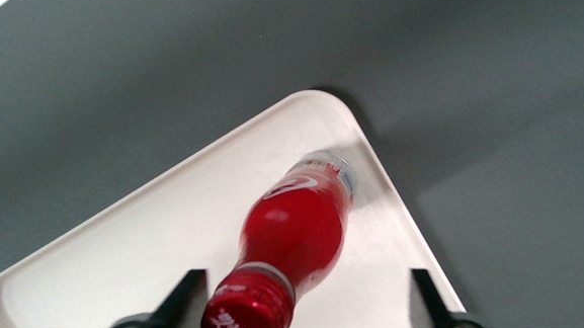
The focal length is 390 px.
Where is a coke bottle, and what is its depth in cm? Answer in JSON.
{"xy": [294, 243], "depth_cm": 16.2}
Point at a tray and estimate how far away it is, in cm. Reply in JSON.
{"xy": [133, 249], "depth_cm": 32.0}
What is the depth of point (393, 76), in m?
0.281
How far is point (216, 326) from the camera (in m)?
0.125
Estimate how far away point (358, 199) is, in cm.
29.5
